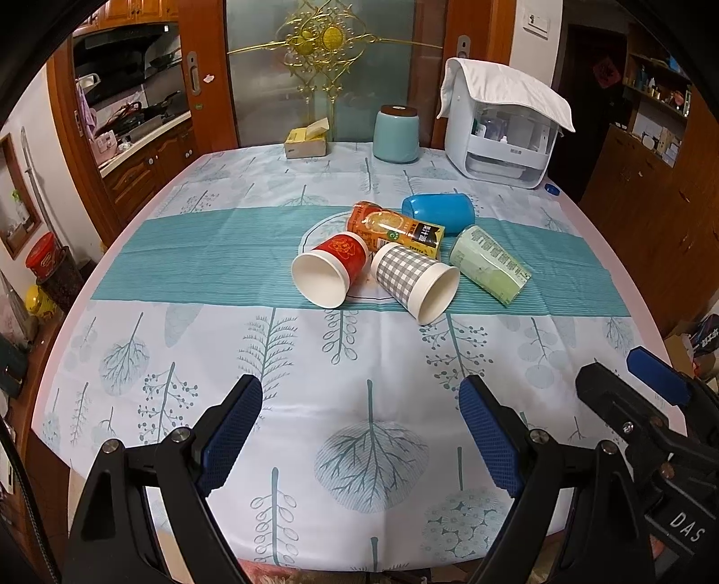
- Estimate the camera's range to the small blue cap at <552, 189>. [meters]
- 0.586 meters.
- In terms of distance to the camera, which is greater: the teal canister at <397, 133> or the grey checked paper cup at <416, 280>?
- The teal canister.
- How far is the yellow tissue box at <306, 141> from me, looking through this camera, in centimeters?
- 57.3 centimeters.
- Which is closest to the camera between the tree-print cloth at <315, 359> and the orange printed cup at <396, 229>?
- The tree-print cloth.
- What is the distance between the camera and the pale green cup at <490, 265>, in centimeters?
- 30.8 centimeters.
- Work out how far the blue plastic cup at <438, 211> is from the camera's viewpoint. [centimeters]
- 37.5 centimeters.
